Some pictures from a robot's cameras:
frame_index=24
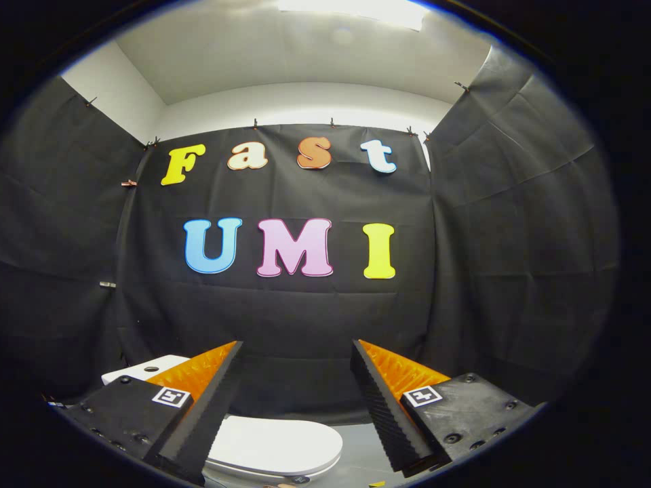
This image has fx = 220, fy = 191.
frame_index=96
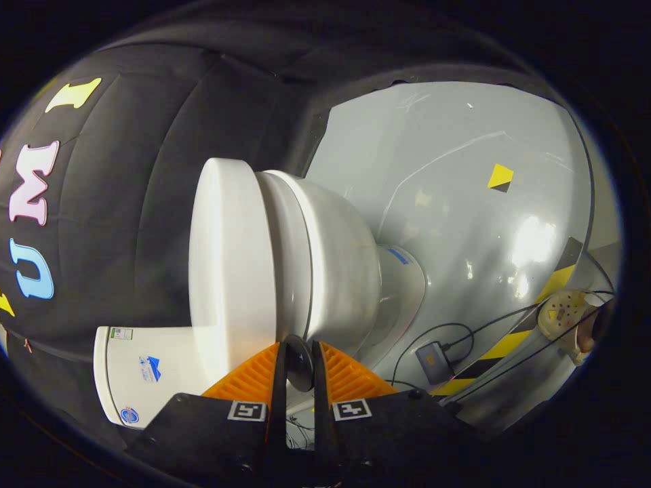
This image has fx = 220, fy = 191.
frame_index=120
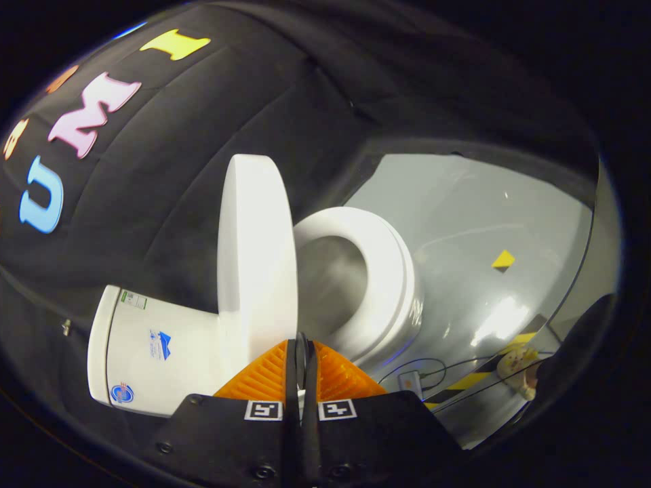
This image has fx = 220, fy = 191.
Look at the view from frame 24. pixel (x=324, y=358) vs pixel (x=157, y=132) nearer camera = pixel (x=324, y=358)
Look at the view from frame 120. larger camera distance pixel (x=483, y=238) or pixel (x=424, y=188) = pixel (x=424, y=188)
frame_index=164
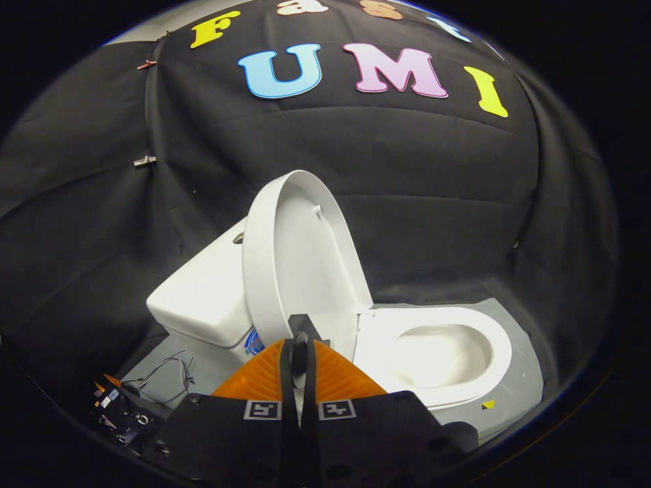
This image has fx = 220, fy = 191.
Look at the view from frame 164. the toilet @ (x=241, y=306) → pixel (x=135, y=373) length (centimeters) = 122.6
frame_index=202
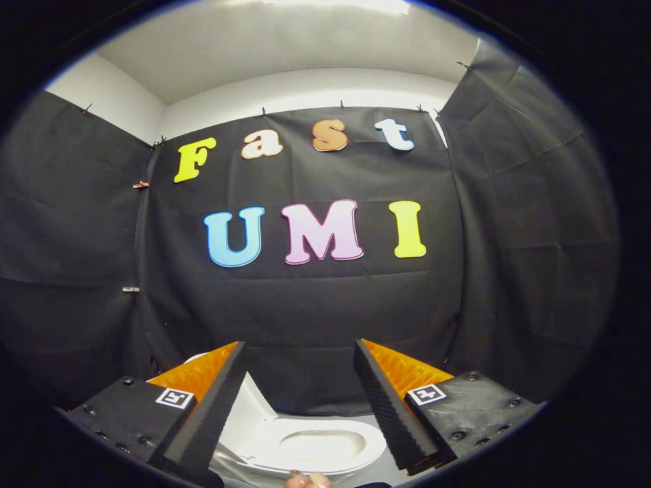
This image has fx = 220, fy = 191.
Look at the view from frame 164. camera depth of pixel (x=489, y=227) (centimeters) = 78.1
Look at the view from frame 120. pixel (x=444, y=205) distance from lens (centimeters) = 63.3
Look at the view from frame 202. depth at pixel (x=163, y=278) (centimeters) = 98.5
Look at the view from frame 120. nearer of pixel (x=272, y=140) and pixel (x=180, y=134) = pixel (x=180, y=134)
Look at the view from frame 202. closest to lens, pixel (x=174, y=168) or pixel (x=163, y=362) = pixel (x=163, y=362)
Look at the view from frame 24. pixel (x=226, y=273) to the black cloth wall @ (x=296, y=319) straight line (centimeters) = 41.4
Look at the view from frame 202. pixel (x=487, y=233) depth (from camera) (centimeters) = 85.9
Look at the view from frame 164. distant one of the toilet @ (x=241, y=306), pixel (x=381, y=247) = pixel (x=381, y=247)
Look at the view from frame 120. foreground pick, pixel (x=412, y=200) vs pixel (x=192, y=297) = pixel (x=412, y=200)
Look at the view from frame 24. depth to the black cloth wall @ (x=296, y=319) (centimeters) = 93.8
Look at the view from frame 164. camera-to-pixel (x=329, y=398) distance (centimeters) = 7.2
